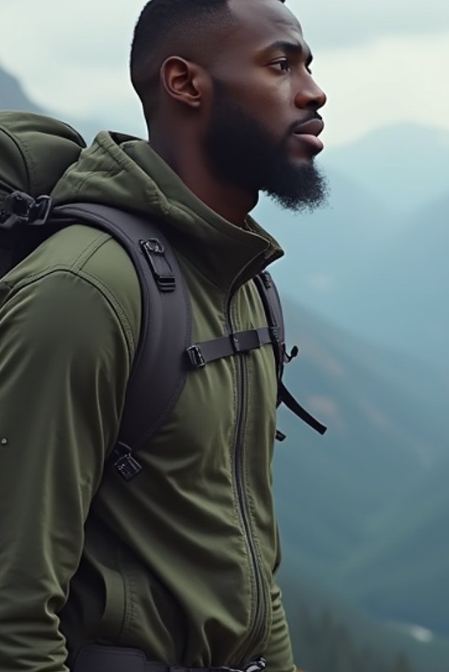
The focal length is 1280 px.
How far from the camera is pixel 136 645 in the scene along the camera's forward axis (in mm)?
3162

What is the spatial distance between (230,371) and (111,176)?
0.61 m

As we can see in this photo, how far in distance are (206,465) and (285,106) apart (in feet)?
3.43

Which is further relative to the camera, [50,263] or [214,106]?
[214,106]

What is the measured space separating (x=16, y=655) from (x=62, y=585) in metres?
0.22

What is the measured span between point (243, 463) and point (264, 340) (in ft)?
1.16

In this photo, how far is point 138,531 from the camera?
3185 mm

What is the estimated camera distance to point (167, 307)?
10.4 ft

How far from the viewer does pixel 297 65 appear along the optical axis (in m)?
3.69

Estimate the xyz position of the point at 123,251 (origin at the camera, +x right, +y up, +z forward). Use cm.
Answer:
(-25, 21, 315)

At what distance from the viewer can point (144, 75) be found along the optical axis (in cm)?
376

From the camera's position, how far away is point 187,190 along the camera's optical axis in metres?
3.43

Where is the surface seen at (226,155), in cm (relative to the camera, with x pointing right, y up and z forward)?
(1, 51, 359)

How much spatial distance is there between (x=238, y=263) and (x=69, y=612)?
105cm

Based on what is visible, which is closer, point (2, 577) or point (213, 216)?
point (2, 577)

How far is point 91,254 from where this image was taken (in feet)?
10.1

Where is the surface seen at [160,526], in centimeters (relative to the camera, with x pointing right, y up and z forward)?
(-16, -49, 323)

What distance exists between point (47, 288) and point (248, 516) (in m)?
0.97

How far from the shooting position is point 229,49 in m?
3.64

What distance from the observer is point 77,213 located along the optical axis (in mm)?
3246

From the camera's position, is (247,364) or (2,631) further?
(247,364)
